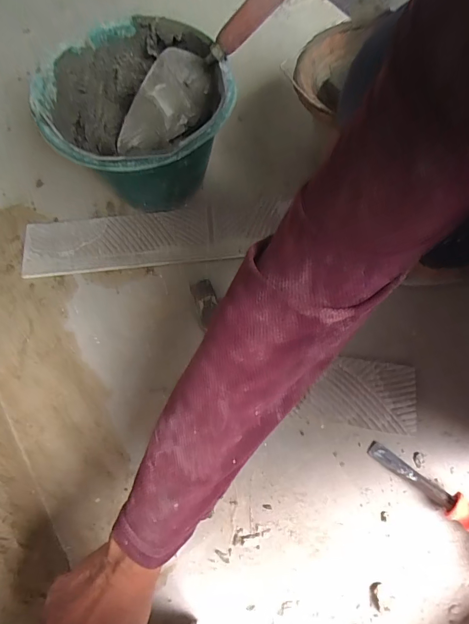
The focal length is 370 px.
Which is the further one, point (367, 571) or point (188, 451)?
point (367, 571)

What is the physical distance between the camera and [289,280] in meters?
0.240

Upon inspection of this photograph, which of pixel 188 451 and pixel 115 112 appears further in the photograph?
pixel 115 112

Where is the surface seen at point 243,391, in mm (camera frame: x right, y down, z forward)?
(7, 58, 265)

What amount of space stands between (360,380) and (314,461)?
0.416 feet

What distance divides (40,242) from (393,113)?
540 millimetres

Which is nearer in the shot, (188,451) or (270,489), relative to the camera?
(188,451)

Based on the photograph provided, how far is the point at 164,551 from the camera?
30.2 cm

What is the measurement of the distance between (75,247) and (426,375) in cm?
55.5

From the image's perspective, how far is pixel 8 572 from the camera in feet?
1.228

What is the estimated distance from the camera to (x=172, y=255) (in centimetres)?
57.6

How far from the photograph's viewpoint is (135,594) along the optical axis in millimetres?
303

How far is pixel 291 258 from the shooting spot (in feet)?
0.777

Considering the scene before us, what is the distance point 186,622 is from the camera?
0.420 m

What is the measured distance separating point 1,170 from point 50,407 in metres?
0.408

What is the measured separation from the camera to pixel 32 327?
541mm

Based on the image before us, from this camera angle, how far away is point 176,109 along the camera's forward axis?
0.523 metres

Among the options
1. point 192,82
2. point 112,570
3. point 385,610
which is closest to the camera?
point 112,570

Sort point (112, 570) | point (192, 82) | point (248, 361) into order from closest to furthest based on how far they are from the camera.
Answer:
point (248, 361), point (112, 570), point (192, 82)

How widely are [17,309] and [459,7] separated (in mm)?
588

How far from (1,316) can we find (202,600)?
0.464m

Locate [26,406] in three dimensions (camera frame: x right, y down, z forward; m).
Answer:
(-0.286, 0.130, 0.504)

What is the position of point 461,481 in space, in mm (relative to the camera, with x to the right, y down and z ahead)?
(293, 219, 473)
